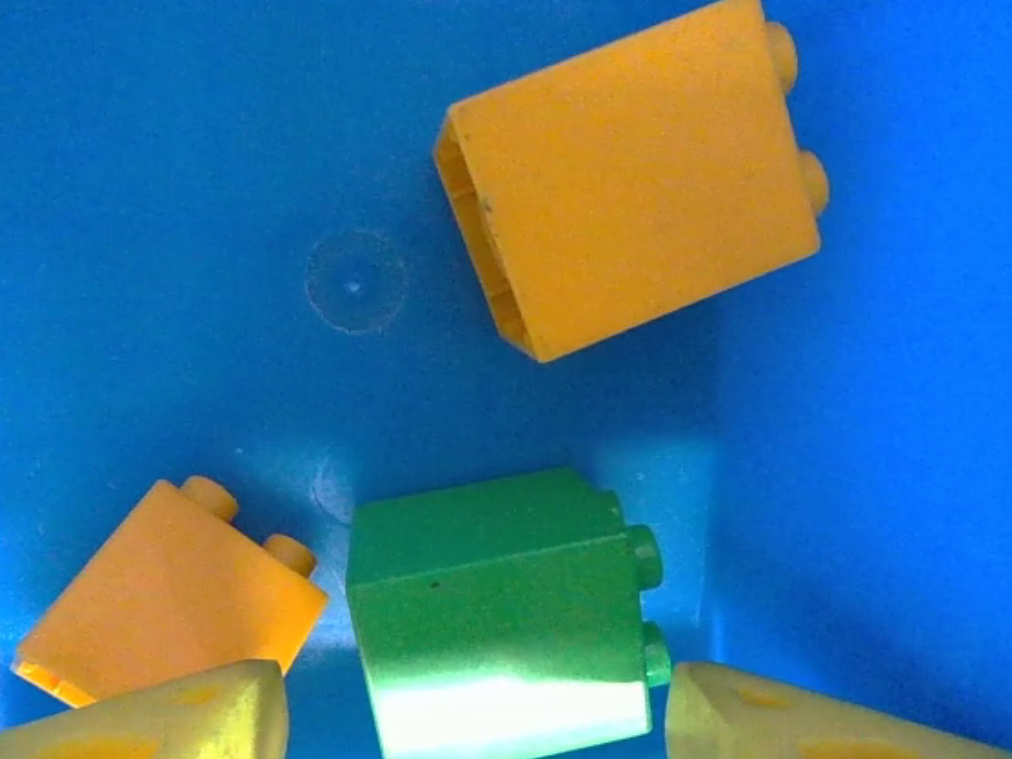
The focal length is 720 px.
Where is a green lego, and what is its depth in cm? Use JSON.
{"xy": [509, 650], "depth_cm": 9.5}
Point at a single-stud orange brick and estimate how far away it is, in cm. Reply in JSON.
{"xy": [625, 182], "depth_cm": 8.4}
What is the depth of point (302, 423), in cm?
11.7
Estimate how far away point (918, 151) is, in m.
0.081
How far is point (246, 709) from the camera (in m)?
0.079
